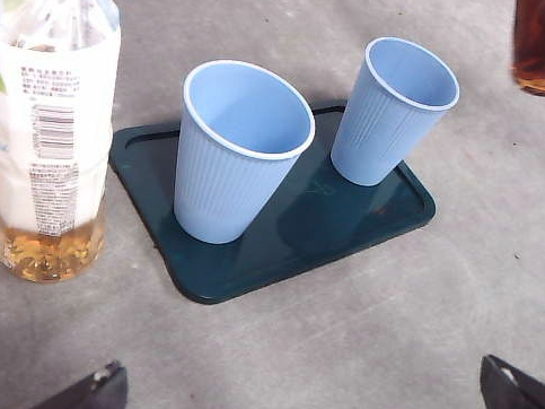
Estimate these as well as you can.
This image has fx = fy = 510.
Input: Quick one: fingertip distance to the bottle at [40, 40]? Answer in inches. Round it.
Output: 7 in.
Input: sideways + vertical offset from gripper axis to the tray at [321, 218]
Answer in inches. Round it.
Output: Right: 1 in, down: 2 in.
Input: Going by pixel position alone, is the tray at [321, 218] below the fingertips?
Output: No.
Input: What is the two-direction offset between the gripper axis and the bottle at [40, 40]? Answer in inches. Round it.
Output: Left: 4 in, up: 3 in.
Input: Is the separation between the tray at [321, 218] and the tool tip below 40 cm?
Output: Yes.
